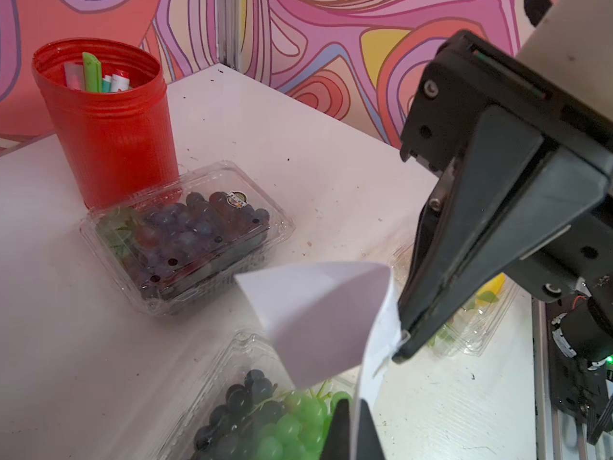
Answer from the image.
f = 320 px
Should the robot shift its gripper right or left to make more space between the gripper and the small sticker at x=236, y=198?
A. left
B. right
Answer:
B
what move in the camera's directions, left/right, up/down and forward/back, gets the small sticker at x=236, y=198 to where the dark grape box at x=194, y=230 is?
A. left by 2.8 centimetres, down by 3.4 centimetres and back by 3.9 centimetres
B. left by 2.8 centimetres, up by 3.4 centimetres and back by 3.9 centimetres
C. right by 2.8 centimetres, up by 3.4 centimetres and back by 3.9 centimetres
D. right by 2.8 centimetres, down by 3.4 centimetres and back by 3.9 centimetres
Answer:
A
